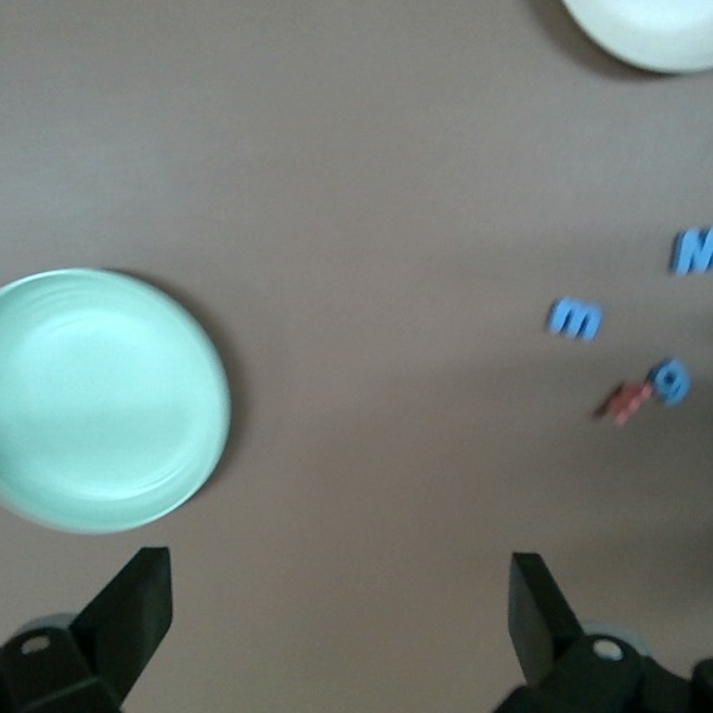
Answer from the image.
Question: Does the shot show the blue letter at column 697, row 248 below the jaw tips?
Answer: No.

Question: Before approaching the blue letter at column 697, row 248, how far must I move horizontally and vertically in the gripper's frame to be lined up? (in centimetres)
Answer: The gripper should go 25.7 centimetres to the right and 12.5 centimetres up.

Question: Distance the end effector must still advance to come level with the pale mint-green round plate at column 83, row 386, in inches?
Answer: Looks like 10.8 inches.

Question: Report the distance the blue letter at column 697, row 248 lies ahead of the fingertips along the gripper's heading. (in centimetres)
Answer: It's 29.0 centimetres.

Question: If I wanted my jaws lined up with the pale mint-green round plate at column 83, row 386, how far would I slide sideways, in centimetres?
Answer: Roughly 21.3 centimetres to the left.

